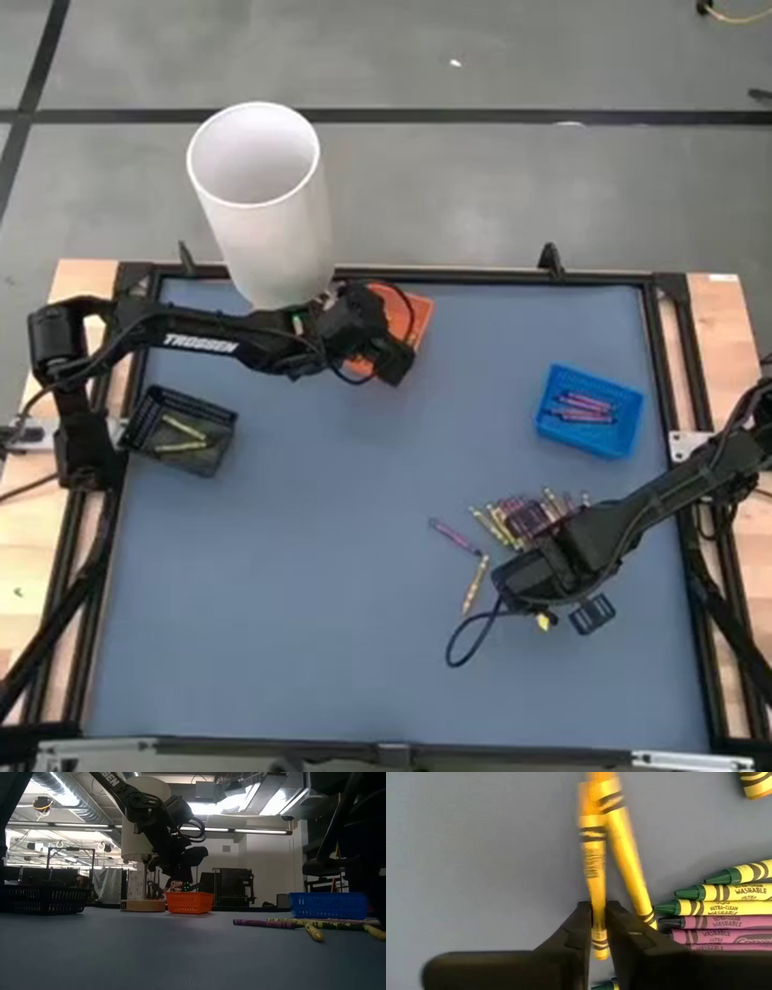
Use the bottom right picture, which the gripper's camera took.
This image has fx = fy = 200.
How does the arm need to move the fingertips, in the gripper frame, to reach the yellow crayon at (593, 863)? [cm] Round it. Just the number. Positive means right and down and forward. +0, -3, -2
